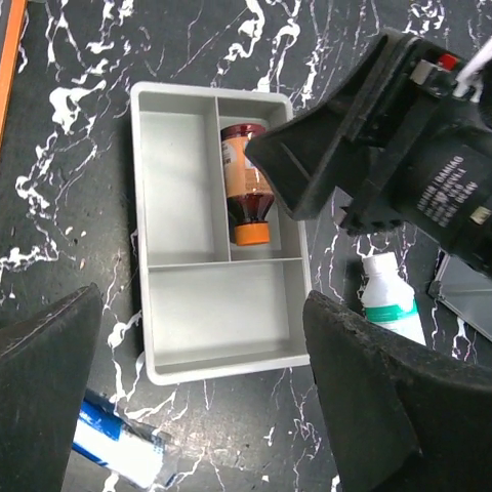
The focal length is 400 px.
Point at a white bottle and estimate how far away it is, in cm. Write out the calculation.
Position in the image: (388, 297)
Edges: (365, 307), (413, 297)
Size in pixels = √((413 − 365)² + (307 − 297)²) = 49 px
Physical size ≈ 4.2 cm
Distance = focal length × physical size ÷ size in pixels = 400 × 4.2 ÷ 49 = 34.3 cm
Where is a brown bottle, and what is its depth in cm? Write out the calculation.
Position in the image: (249, 195)
Edges: (243, 124), (254, 244)
Size in pixels = √((254 − 243)² + (244 − 124)²) = 121 px
Physical size ≈ 9.8 cm
Distance = focal length × physical size ÷ size in pixels = 400 × 9.8 ÷ 121 = 32.4 cm
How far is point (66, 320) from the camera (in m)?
0.115
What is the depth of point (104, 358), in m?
0.316
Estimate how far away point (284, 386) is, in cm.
35.8
